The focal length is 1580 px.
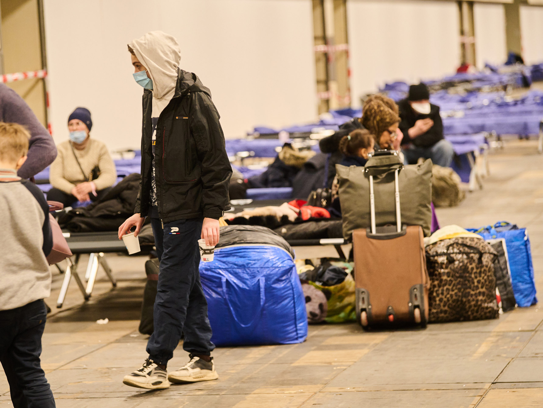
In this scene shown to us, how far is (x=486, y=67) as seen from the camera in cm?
6497

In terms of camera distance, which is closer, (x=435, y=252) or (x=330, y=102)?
(x=435, y=252)

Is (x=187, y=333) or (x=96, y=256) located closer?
(x=187, y=333)

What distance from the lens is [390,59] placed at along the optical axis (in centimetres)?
5953

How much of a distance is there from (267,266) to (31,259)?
3.49m

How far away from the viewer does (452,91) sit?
46.3 meters

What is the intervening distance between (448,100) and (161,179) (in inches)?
1160

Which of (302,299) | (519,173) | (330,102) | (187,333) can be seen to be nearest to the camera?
(187,333)

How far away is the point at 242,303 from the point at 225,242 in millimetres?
557

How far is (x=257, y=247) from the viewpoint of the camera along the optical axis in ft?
30.4

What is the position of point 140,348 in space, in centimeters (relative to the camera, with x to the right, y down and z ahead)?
(-78, 86, 934)

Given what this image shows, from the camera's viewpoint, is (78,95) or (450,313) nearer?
(450,313)

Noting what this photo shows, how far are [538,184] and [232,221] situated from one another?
11336 millimetres

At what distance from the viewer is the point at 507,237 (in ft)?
33.0

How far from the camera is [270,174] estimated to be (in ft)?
49.0

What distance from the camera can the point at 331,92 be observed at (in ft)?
156

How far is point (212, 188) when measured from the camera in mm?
7107

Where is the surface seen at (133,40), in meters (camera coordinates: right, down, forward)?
(-0.61, -0.73, 7.00)

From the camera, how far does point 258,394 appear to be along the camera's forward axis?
7217mm

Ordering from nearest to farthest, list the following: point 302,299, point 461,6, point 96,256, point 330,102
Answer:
point 302,299, point 96,256, point 330,102, point 461,6

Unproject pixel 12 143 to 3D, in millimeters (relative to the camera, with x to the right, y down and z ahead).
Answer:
(-911, -214, 5546)

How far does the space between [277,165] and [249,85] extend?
2380 centimetres

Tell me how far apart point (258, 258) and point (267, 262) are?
6 cm
